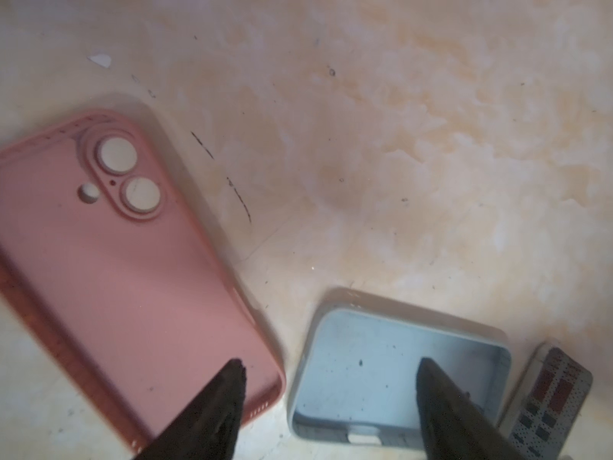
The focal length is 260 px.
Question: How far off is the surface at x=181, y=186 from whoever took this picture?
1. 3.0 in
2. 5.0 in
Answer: 2. 5.0 in

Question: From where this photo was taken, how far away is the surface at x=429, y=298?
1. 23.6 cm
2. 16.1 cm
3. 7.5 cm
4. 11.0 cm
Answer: 2. 16.1 cm

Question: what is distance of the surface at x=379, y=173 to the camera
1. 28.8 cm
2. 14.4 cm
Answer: 2. 14.4 cm

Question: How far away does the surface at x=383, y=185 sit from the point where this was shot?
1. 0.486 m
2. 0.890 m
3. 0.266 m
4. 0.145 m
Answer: 4. 0.145 m

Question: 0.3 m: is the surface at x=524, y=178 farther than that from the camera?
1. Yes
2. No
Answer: 2. No

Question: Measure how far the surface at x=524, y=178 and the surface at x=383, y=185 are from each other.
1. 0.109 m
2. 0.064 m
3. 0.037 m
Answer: 1. 0.109 m

